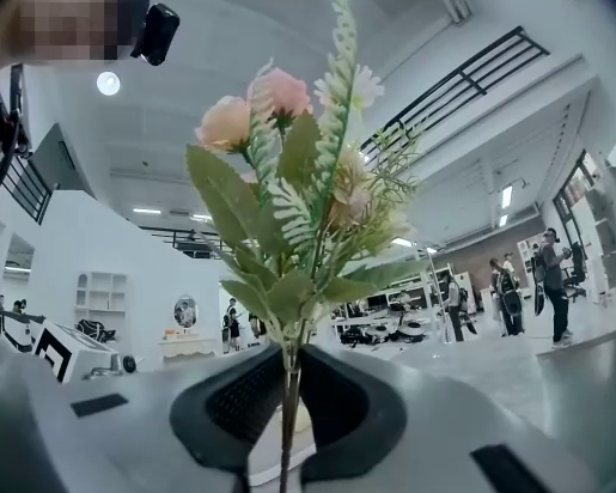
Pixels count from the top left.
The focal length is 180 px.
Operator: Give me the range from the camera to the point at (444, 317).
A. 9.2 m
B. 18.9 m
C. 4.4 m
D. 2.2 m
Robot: D.
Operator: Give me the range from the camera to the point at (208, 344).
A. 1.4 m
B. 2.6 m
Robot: B.
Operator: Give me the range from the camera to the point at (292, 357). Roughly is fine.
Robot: 0.1 m
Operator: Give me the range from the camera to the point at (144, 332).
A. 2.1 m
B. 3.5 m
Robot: A.
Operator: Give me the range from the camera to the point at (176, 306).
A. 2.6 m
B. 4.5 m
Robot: A.
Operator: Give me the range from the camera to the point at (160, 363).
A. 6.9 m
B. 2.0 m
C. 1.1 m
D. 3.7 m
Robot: B.
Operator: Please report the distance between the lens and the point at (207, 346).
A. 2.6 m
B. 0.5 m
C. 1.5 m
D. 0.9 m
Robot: A.
